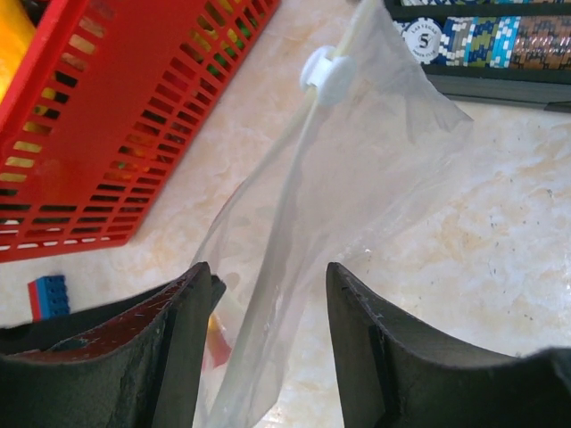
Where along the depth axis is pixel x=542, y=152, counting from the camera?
roughly 0.338m
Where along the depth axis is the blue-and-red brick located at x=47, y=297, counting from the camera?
roughly 0.539m
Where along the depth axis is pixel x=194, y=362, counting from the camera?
roughly 0.112m
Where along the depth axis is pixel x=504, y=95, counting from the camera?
roughly 0.329m
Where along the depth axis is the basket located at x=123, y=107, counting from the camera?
roughly 0.366m
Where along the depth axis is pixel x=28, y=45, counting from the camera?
roughly 0.291m
